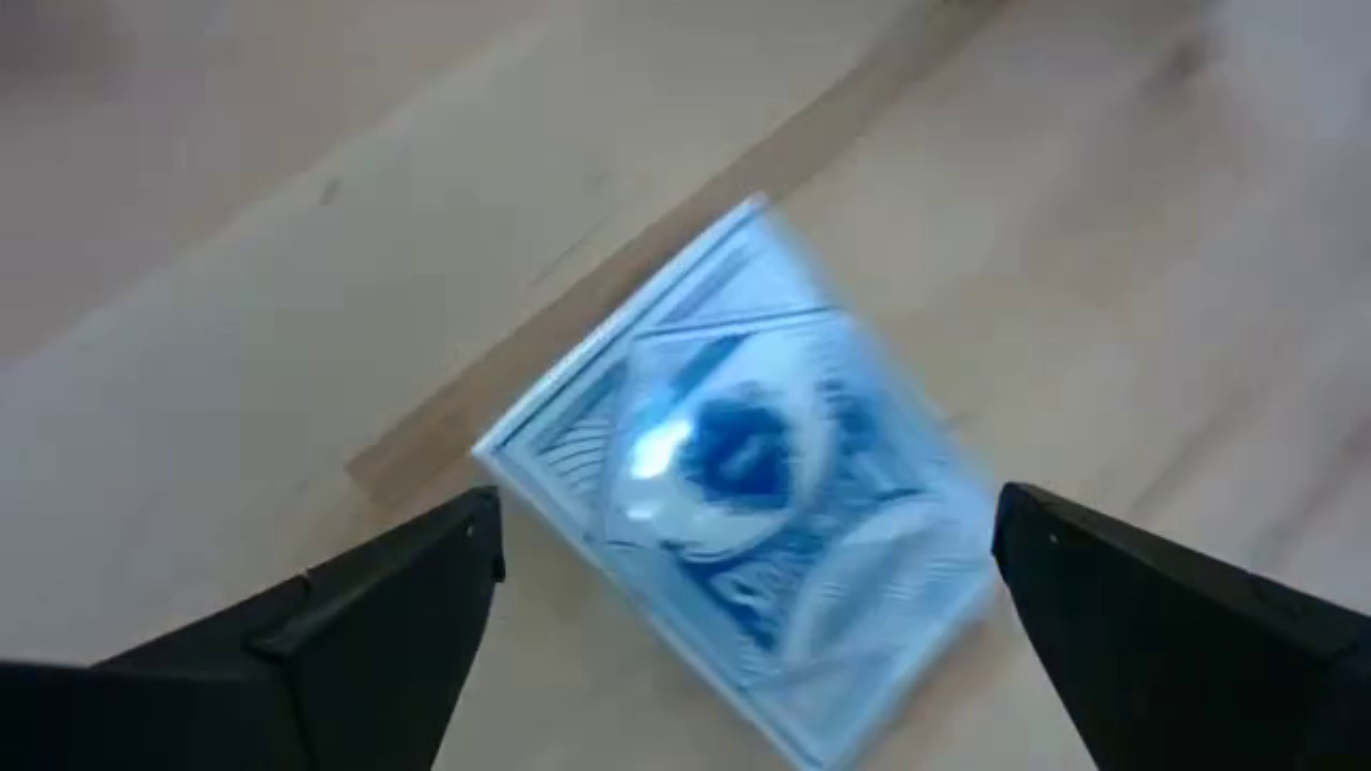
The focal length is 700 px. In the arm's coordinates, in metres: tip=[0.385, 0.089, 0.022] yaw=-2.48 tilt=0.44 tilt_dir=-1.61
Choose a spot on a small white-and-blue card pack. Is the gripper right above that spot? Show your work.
Small white-and-blue card pack: pixel (725, 448)
Where the gripper would land: (728, 500)
Error right in the image ≈ 0.000 m
Error up in the image ≈ 0.009 m
Image right, in the arm's axes = (cos(yaw), sin(yaw)) = (cos(-2.48), sin(-2.48)) = (-0.789, -0.614)
Image up, in the arm's axes = (-sin(yaw), cos(yaw)) = (0.614, -0.789)
Move = error right × image right + error up × image up = 0.000 × (-0.789, -0.614) + 0.009 × (0.614, -0.789) = (0.006, -0.007) m
Target = tip + move = (0.385, 0.089) + (0.006, -0.007) = (0.391, 0.082) m
Distance to move = √(0.006² + (-0.007)²) = 0.009 m
Lined up (within 0.02 m)? 0.009 < 0.02, so yes
